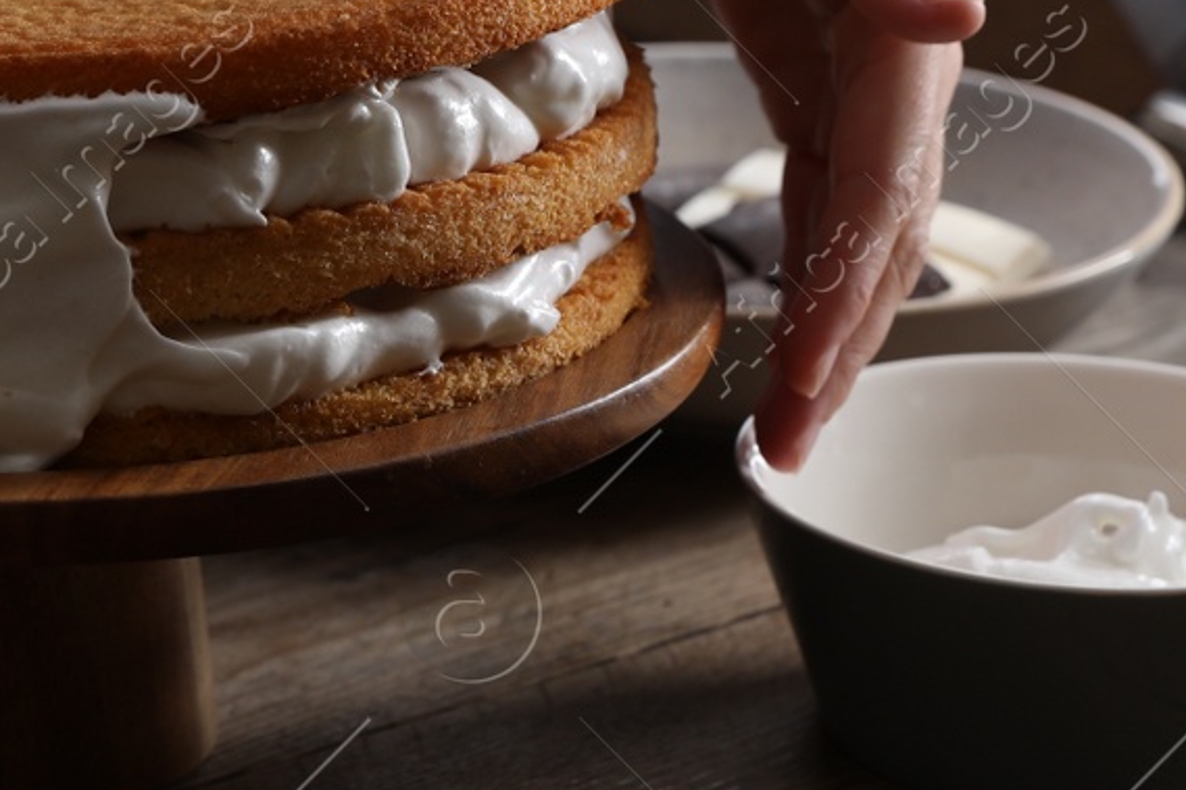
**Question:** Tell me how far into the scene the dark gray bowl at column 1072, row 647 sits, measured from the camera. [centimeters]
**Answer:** 88.1

